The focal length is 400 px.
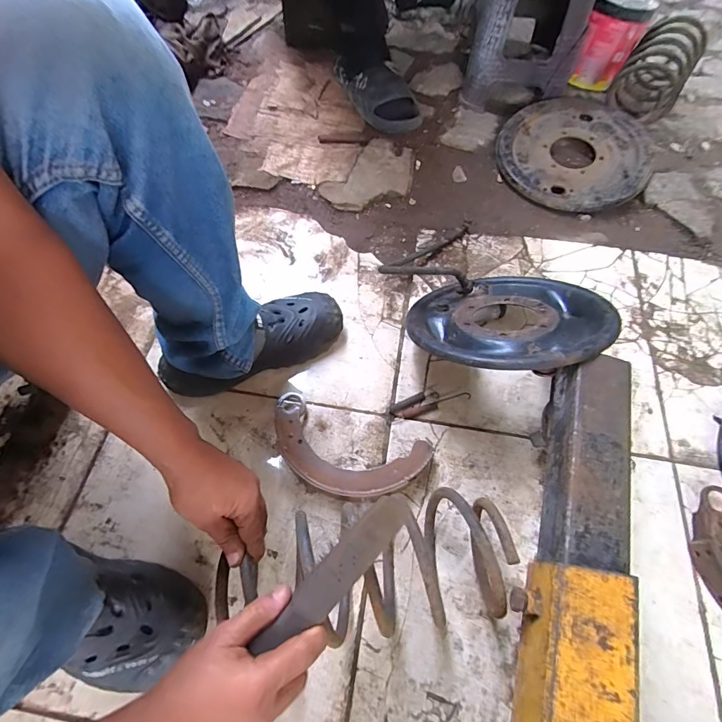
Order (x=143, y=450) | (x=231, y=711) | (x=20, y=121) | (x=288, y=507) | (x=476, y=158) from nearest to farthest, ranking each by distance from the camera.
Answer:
1. (x=20, y=121)
2. (x=231, y=711)
3. (x=143, y=450)
4. (x=288, y=507)
5. (x=476, y=158)

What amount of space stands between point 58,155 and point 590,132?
3.125ft

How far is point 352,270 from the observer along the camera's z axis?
725mm

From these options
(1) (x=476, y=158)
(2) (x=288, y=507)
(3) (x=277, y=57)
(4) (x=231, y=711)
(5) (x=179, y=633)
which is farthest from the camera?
(3) (x=277, y=57)

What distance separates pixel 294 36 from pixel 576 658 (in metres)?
1.316

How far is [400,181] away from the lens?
82.3 centimetres

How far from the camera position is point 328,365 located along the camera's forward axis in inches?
25.03

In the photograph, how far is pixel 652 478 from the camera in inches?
21.49

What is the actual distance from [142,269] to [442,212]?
58.9 centimetres

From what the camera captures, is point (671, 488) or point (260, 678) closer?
point (260, 678)

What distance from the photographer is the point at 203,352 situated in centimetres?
48.7

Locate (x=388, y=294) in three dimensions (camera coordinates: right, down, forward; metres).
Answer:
(0.048, -0.117, 0.704)

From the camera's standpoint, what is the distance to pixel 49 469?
555 mm

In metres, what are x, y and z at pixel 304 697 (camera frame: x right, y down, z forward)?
(-0.063, 0.373, 0.442)

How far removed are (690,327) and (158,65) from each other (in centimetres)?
79.8

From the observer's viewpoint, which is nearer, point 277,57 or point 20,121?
point 20,121

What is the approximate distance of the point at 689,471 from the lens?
1.792 feet

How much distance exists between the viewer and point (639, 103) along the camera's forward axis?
0.915 meters

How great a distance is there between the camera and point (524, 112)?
0.862 metres

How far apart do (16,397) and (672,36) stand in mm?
1350

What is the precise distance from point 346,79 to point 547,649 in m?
1.043

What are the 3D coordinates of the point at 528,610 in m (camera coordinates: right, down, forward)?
(0.152, 0.226, 0.362)

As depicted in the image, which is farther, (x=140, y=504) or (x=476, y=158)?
(x=476, y=158)
